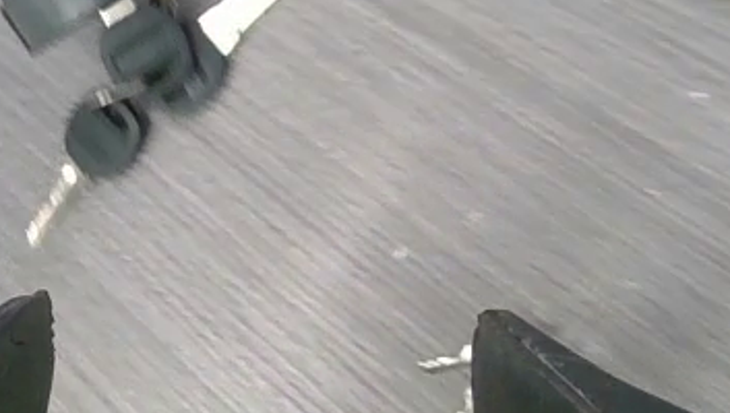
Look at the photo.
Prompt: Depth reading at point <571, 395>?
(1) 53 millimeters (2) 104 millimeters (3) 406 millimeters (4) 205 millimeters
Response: 2

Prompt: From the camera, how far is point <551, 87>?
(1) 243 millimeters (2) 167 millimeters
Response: 1

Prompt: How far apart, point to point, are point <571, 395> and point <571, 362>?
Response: 13 millimeters

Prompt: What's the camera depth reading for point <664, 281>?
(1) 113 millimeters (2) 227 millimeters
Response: 2

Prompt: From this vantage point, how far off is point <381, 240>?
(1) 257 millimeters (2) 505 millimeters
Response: 1

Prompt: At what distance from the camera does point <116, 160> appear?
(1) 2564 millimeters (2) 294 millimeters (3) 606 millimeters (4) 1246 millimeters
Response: 2

